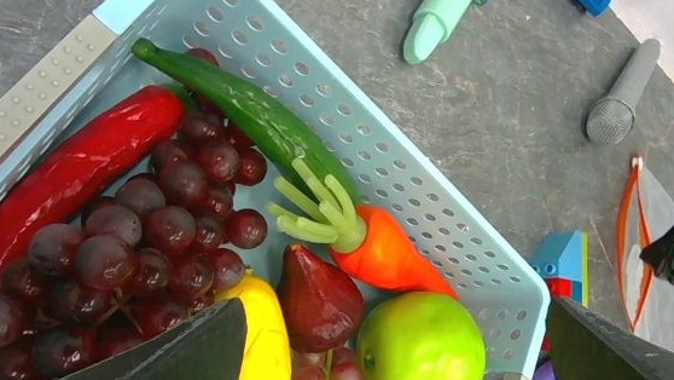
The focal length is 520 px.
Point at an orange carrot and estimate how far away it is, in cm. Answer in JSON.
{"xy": [377, 258], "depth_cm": 28.7}
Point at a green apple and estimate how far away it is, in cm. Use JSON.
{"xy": [420, 351], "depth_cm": 29.2}
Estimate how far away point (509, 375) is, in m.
0.332
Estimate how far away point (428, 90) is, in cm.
41.8
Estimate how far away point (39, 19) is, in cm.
24.7
